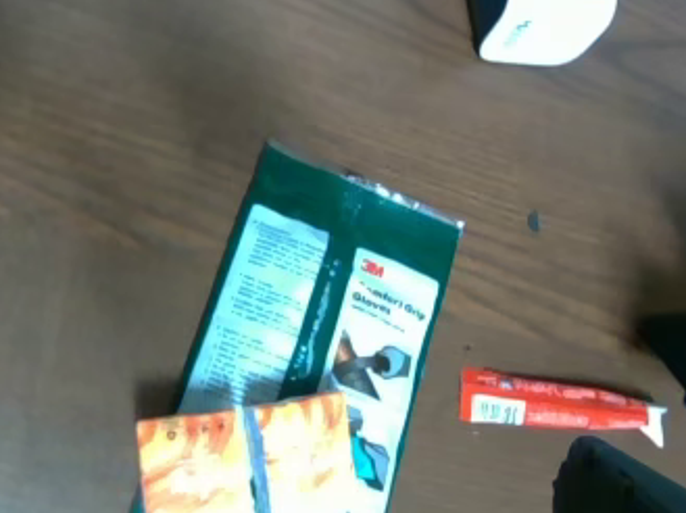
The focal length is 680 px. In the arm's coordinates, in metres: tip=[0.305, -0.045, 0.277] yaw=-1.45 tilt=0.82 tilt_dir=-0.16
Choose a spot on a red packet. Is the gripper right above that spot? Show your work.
Red packet: pixel (503, 399)
Going straight down, the gripper lands at: (98, 462)
Error right in the picture ≈ 0.249 m
Error up in the picture ≈ 0.041 m
Picture right, in the arm's axes = (cos(yaw), sin(yaw)) = (cos(-1.45), sin(-1.45)) = (0.121, -0.993)
Picture up, in the arm's axes = (-sin(yaw), cos(yaw)) = (0.993, 0.121)
Move = error right × picture right + error up × picture up = 0.249 × (0.121, -0.993) + 0.041 × (0.993, 0.121) = (0.071, -0.242) m
Target = tip + move = (0.305, -0.045) + (0.071, -0.242) = (0.376, -0.287) m
Distance to move = √(0.071² + (-0.242)²) = 0.252 m
Lined up (within 0.02 m)? 0.252 ≥ 0.02, so no
